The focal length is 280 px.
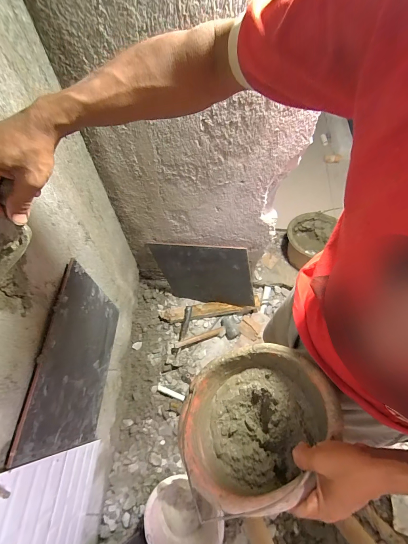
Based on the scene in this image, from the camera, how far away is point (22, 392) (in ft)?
1.66

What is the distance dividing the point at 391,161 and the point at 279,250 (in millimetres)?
1307

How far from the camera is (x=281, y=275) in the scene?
1.42 meters

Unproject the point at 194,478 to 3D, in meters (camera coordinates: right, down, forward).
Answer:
(-0.014, 0.297, 0.395)

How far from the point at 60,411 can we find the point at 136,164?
0.63 m

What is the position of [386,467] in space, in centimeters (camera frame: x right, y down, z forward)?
(20.0, 21.5, 30.3)

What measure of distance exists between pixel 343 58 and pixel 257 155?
1.598 ft

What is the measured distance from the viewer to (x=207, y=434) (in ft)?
1.65

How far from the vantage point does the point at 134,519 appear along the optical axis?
1.03m

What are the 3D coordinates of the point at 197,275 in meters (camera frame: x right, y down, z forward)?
(-0.026, 0.016, 1.186)

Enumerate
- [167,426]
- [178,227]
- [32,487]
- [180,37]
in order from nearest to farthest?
1. [180,37]
2. [32,487]
3. [178,227]
4. [167,426]

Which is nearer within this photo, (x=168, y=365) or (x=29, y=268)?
(x=29, y=268)

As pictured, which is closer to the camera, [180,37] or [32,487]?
[180,37]

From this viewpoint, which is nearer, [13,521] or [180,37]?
[180,37]

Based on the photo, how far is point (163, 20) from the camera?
45.9 centimetres

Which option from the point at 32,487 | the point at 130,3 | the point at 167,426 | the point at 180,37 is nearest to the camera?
the point at 180,37

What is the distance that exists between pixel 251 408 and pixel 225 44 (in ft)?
1.88

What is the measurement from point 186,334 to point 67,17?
3.729ft

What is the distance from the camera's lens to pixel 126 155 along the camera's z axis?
723 millimetres

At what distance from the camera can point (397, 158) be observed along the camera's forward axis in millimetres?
215

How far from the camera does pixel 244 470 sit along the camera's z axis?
1.524 feet

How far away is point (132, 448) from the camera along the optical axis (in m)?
1.13

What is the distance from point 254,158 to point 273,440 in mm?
619
